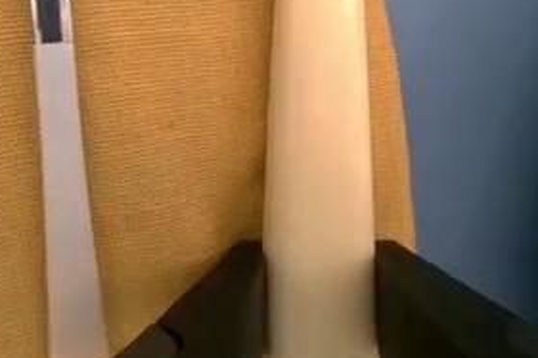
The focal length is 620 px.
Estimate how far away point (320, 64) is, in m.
0.096
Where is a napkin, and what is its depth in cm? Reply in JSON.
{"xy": [161, 31], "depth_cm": 9.6}
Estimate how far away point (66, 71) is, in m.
0.091
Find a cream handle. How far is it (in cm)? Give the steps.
Pixel: (316, 52)
Opposite edges: (267, 154), (371, 152)
Apparent size = sqrt((371 - 267)^2 + (154 - 152)^2) = 104 px
True size ≈ 1.6 cm
Depth = focal length * true size / apparent size = 620 * 1.6 / 104 = 9.5 cm
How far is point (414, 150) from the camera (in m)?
0.114
